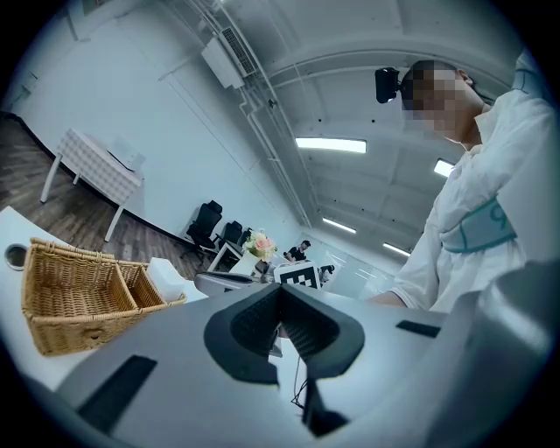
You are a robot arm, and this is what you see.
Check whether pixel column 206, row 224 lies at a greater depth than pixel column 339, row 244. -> No
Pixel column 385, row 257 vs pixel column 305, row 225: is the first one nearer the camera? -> Yes
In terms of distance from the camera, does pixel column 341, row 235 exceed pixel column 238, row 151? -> Yes
